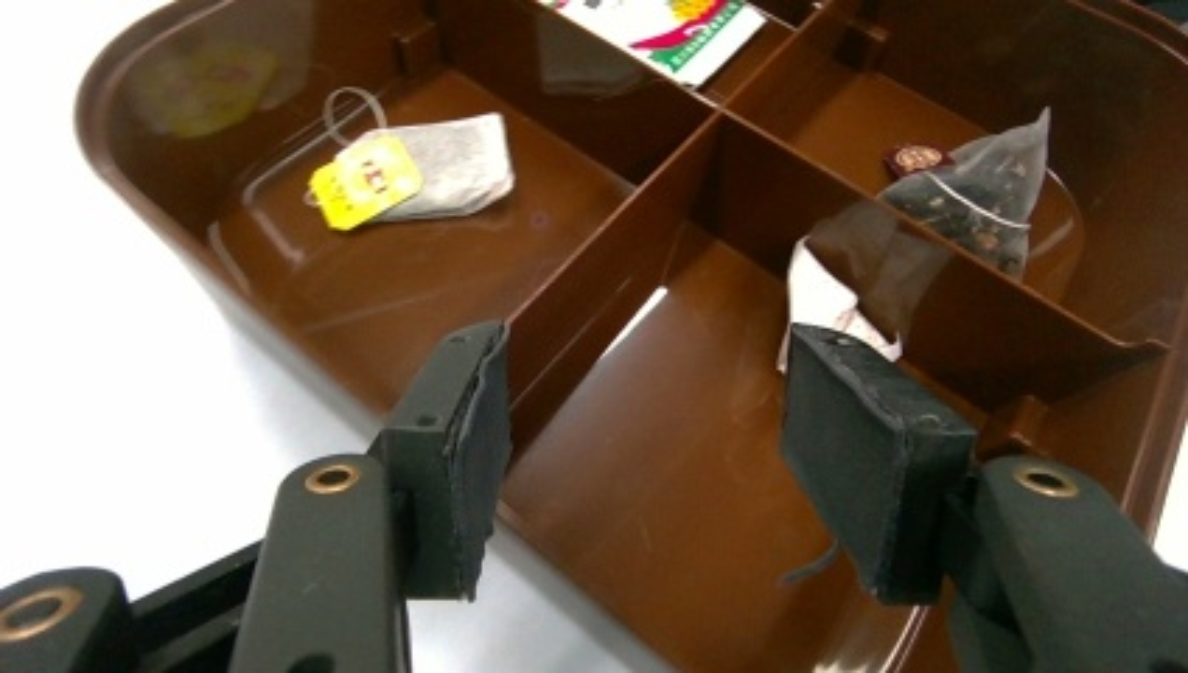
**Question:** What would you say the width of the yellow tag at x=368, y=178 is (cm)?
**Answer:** 3.2 cm

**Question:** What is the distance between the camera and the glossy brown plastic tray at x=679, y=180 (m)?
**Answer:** 0.176 m

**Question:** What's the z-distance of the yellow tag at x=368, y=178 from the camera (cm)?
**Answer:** 20.2 cm

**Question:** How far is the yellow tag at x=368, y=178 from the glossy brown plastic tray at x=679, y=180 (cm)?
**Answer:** 10.3 cm

